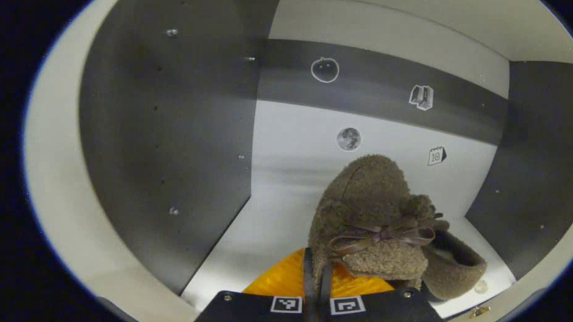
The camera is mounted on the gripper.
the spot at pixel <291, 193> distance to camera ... 389 millimetres
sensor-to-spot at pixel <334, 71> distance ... 291 millimetres
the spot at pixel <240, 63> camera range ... 224 millimetres
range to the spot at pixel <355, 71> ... 286 millimetres
